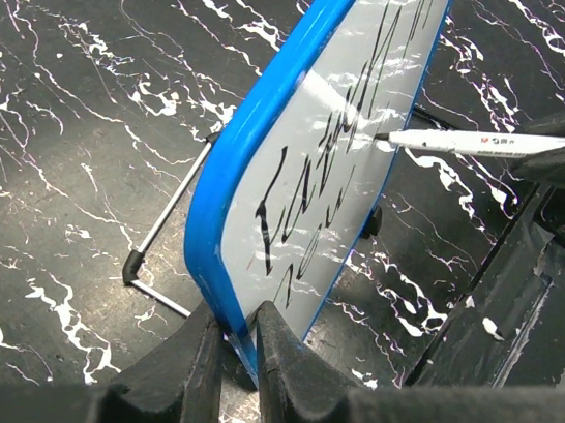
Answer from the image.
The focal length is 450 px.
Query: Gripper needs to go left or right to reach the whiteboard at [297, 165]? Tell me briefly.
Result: It's right for the whiteboard.
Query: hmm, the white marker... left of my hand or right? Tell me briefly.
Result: Confirmed: right.
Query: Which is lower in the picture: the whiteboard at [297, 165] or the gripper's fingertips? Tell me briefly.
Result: In the picture, the gripper's fingertips appear lower than the whiteboard at [297, 165].
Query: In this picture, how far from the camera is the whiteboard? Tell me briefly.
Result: Its depth is about 10.7 cm.
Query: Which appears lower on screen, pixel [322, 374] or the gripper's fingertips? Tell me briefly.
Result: In the 2D image, pixel [322, 374] appears lower than the gripper's fingertips.
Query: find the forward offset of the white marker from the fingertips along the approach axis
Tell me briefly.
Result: About 8.3 cm along the axis.
